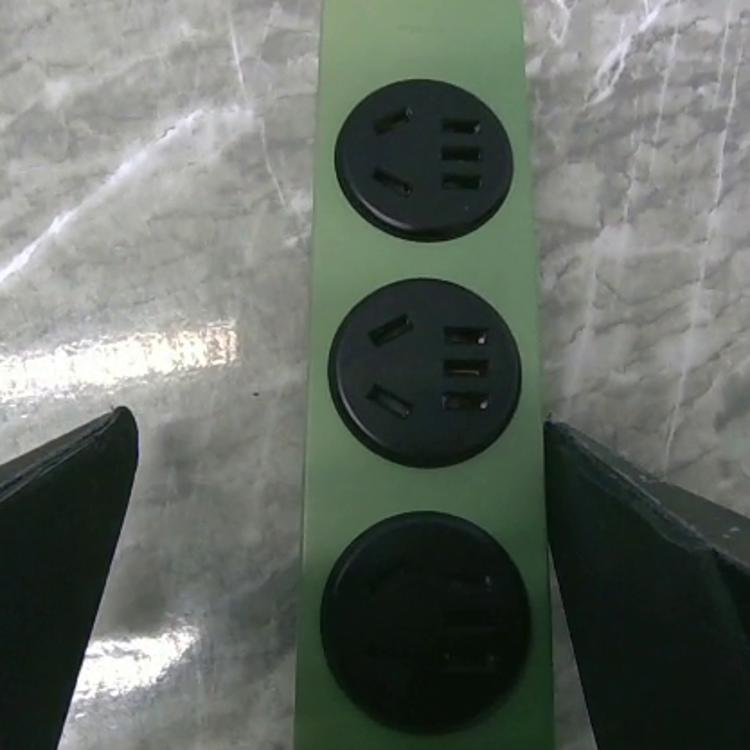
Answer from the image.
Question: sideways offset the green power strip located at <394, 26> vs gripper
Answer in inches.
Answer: 0.5in right

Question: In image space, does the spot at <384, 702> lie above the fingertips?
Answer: no

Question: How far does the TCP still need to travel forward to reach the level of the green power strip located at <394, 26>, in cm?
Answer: approximately 7.1cm

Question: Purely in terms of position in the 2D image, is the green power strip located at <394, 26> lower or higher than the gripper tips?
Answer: higher

